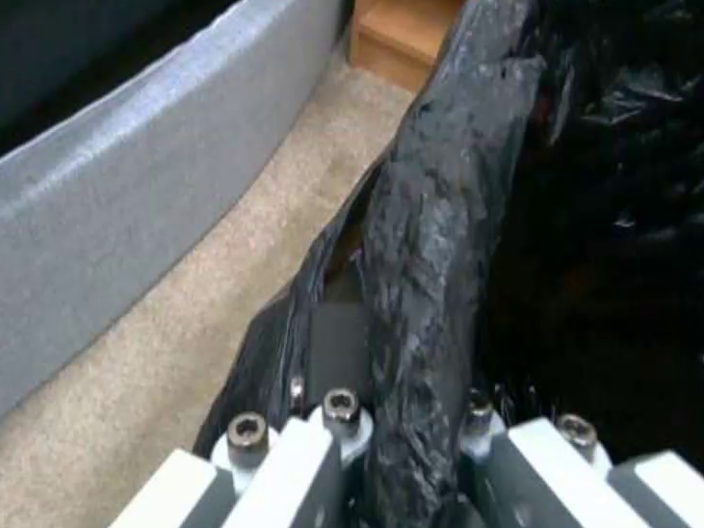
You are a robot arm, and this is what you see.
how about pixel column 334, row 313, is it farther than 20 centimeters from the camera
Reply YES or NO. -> NO
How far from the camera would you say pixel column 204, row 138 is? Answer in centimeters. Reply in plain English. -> The estimated depth of pixel column 204, row 138 from the camera is 55.8 centimeters.
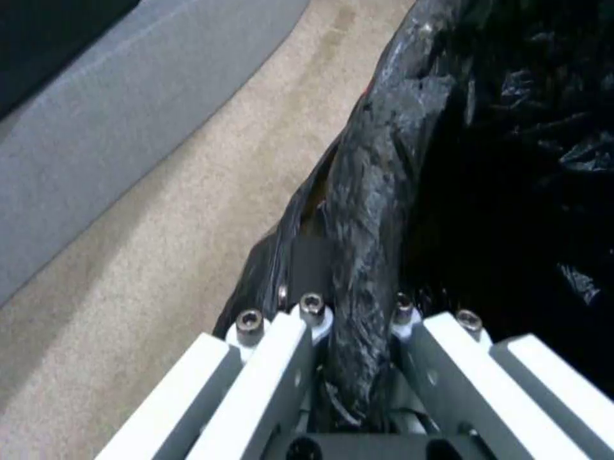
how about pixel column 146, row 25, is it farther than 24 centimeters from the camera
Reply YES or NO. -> YES
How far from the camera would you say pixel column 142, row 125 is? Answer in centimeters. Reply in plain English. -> The estimated depth of pixel column 142, row 125 from the camera is 49.2 centimeters.
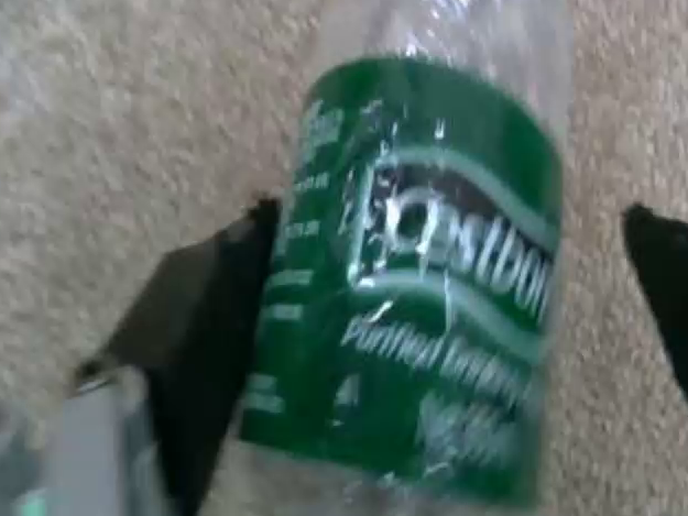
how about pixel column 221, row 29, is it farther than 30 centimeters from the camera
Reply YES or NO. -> NO
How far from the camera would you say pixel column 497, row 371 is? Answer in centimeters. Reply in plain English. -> The estimated depth of pixel column 497, row 371 from the camera is 9.3 centimeters.
